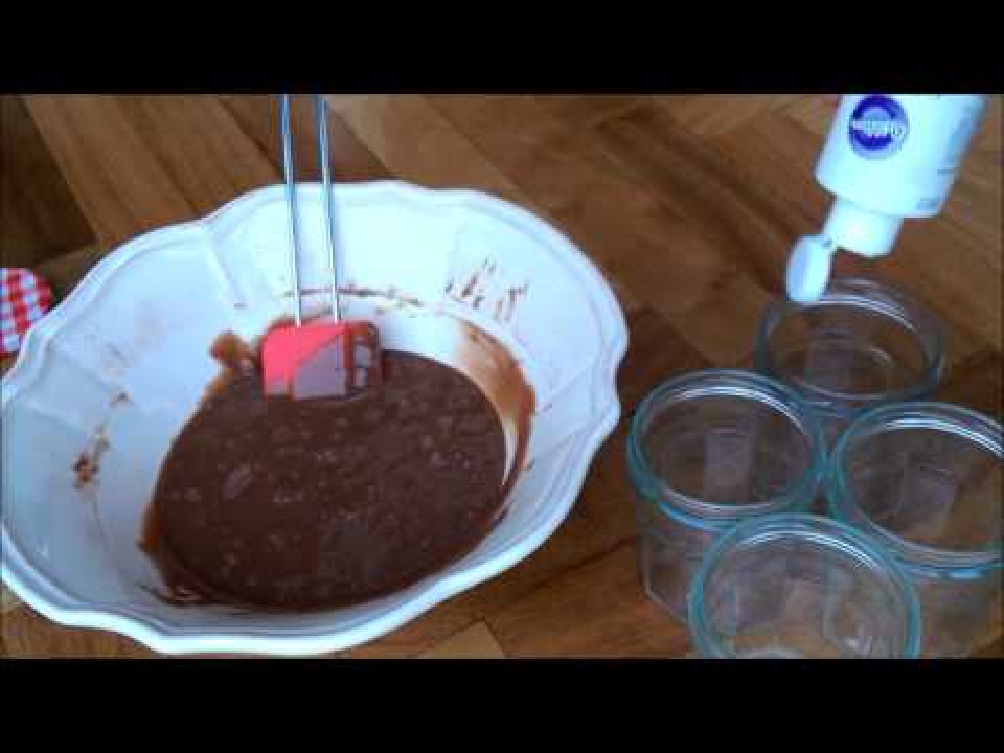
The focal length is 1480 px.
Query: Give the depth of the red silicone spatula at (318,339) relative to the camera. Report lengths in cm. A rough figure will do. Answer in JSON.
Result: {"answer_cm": 66}
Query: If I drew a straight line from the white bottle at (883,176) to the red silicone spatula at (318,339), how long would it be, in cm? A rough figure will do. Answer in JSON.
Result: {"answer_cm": 25}
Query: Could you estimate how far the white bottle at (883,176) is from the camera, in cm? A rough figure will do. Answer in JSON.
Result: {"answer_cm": 58}
